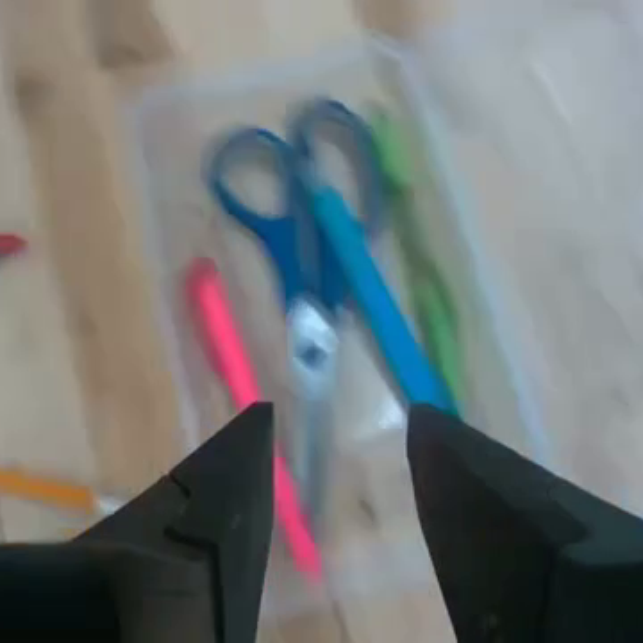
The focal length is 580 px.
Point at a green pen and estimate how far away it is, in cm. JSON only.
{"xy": [434, 309], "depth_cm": 25.0}
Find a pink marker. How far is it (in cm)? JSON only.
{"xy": [217, 320], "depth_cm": 24.4}
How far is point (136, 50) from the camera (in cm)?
28.7
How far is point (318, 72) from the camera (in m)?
0.28
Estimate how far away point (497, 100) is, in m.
0.28
